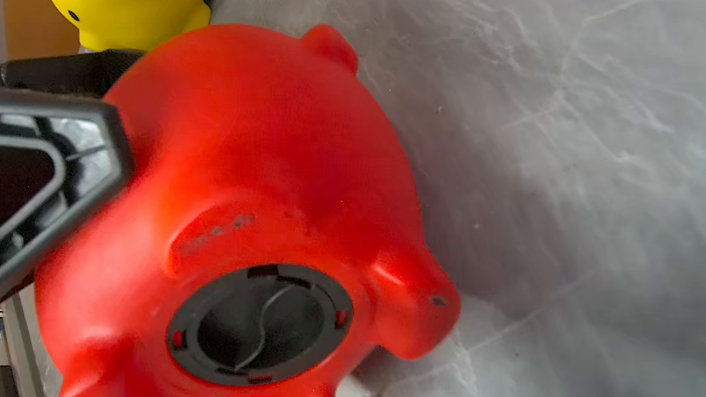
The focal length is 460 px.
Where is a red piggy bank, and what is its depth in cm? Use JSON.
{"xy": [254, 264], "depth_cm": 9.6}
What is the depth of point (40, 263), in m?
0.107
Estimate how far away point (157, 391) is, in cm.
11.2
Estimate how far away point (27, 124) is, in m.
0.095
